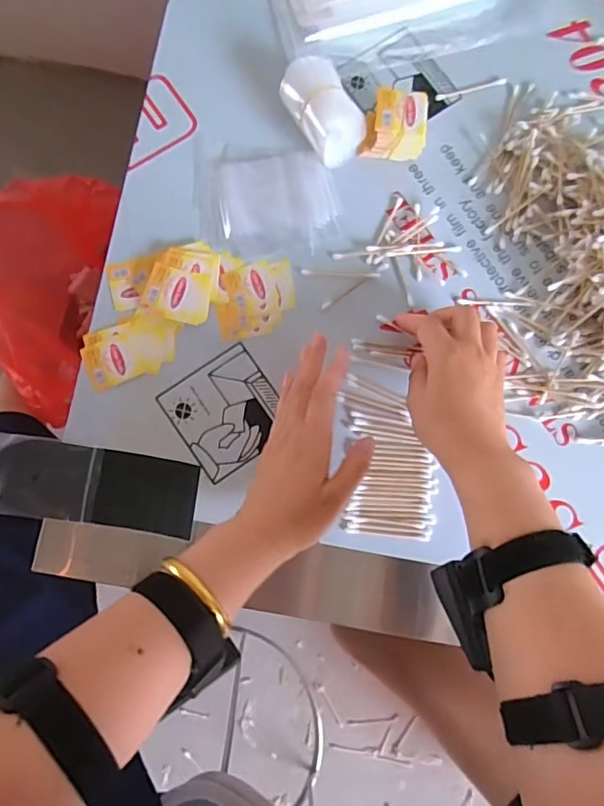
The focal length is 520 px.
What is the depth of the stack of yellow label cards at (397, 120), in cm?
47.4
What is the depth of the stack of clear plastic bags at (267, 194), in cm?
48.0
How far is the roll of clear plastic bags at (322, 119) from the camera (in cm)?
47.2
